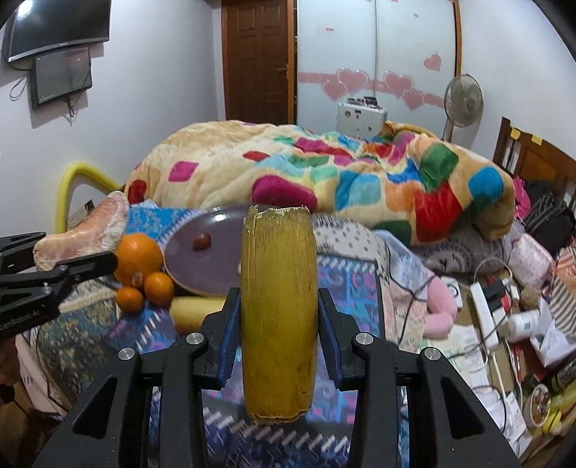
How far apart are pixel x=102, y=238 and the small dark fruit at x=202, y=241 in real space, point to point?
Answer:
roughly 16.1cm
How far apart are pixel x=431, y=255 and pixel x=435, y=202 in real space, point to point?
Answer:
roughly 13.7cm
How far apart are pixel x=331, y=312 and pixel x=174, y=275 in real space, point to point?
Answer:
roughly 20.2cm
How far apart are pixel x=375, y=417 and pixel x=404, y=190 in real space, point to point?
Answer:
roughly 58.4cm
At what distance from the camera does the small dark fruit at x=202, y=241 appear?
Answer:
That's 29.4cm.
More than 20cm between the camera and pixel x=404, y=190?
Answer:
yes
